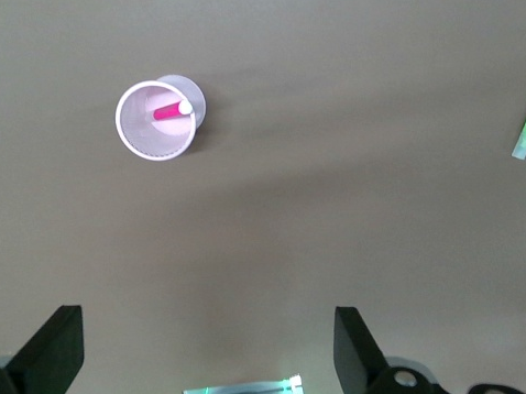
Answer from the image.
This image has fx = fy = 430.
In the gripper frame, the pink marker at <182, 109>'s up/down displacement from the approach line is 0.083 m up.
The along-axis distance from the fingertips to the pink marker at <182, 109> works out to 0.297 m.
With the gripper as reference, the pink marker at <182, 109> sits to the left.
